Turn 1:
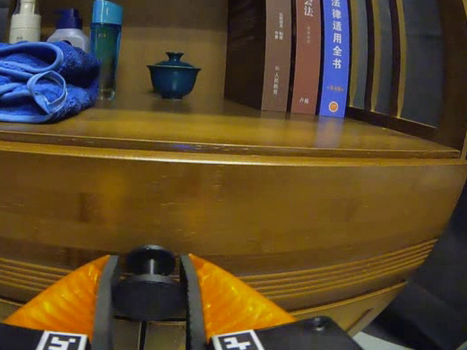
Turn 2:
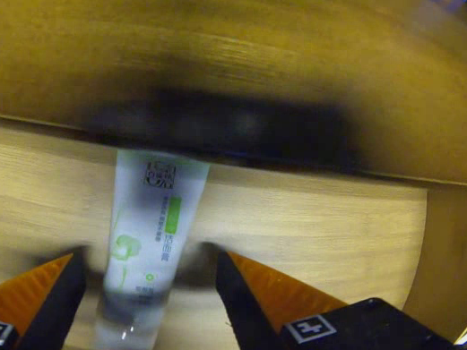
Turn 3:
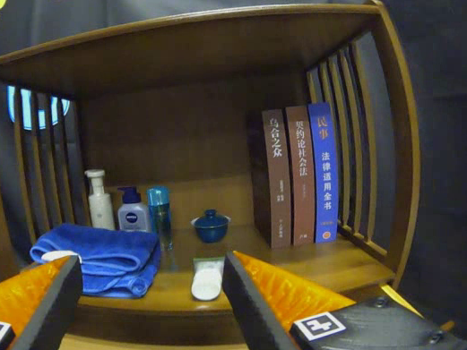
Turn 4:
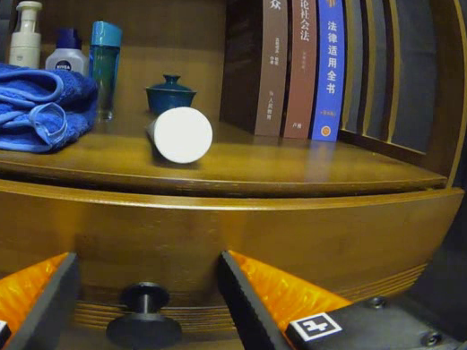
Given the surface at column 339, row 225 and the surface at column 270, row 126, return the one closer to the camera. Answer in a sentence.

The surface at column 339, row 225 sits closer.

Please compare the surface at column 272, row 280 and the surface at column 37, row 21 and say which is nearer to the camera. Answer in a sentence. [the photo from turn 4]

The surface at column 272, row 280 is closest.

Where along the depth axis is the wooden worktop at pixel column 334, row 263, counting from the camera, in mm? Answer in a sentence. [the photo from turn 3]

It's 409 mm away.

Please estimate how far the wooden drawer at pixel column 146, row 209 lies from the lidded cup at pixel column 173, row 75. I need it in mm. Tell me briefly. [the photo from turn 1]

About 260 mm.

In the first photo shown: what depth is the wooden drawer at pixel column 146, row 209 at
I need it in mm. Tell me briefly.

Around 139 mm.

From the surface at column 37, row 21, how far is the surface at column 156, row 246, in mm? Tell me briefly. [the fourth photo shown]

approx 372 mm

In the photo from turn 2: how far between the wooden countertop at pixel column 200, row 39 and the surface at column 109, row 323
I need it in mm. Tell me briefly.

162 mm

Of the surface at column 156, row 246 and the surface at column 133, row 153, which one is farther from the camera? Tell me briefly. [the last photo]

Looks like the surface at column 133, row 153.

